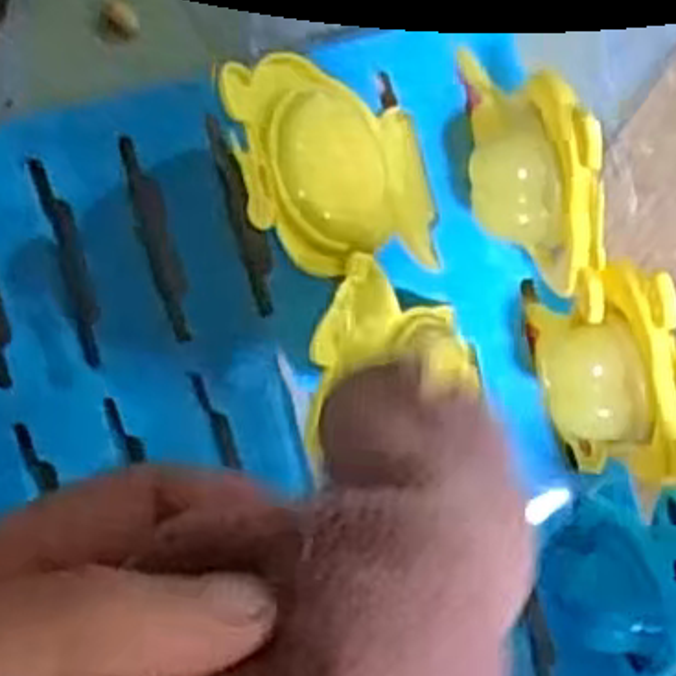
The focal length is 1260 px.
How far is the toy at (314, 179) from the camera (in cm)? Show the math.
Endpoints: (310, 59), (310, 274)
True span ≈ 6.1 cm
Apparent span = 274 − 59 = 215 px
Depth = focal length × true span ÷ apparent span = 1260 × 6.1 ÷ 215 = 35.7 cm
